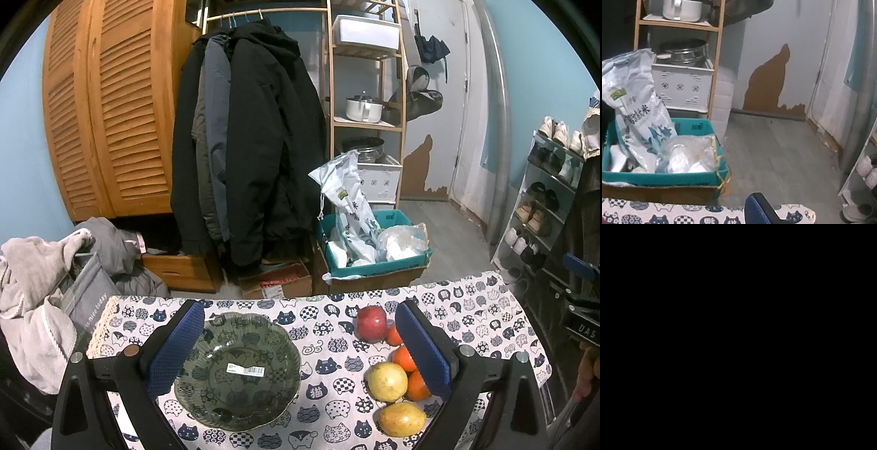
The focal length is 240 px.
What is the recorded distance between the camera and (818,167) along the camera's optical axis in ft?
4.871

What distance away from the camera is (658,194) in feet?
2.008

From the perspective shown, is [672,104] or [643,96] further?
[672,104]

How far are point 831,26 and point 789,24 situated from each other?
37.7 centimetres

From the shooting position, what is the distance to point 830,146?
1749 millimetres

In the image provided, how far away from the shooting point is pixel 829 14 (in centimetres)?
169.1

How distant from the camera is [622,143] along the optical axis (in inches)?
24.71

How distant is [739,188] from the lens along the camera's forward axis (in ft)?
3.767

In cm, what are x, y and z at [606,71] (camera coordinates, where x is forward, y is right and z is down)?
(55.3, -33.6, -11.2)

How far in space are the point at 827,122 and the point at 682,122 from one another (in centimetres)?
137.1

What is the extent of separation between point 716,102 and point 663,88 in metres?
0.483

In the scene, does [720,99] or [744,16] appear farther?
[720,99]

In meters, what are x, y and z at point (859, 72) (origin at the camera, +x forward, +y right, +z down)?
(1.586, 0.890, -0.286)

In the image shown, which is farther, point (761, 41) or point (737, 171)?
point (761, 41)

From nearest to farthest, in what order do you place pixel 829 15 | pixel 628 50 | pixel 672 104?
pixel 628 50
pixel 672 104
pixel 829 15

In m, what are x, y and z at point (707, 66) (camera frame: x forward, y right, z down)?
(0.896, -0.117, -0.169)

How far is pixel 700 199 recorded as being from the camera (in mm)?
677

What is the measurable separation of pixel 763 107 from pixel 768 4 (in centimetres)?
114.3

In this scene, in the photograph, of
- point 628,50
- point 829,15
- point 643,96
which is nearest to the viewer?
point 643,96

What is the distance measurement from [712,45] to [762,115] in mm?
990

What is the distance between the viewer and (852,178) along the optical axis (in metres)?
1.217

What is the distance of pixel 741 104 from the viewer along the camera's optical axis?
1.860 m

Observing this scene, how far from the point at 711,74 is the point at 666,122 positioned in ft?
0.750
